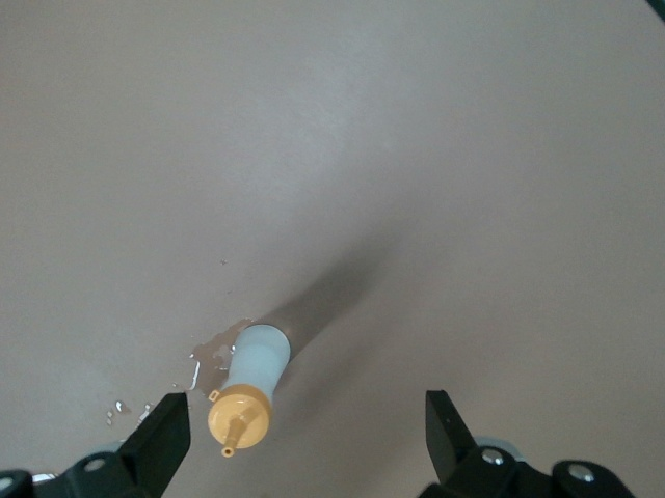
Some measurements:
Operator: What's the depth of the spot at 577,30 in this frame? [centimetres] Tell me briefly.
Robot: Looks like 46.2 centimetres.
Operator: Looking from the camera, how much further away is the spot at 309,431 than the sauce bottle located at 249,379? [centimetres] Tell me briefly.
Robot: Around 14.4 centimetres deeper.
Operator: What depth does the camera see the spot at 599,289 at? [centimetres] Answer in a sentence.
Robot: The spot at 599,289 sits about 51.5 centimetres away.
